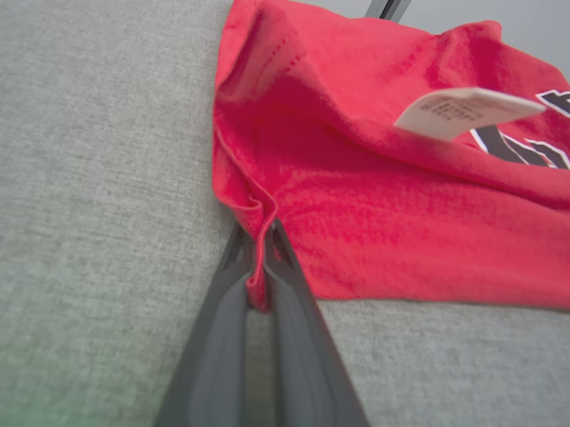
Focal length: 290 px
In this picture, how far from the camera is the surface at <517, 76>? The surface at <517, 76> sits about 0.203 m away.
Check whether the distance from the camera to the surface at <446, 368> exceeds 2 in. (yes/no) yes
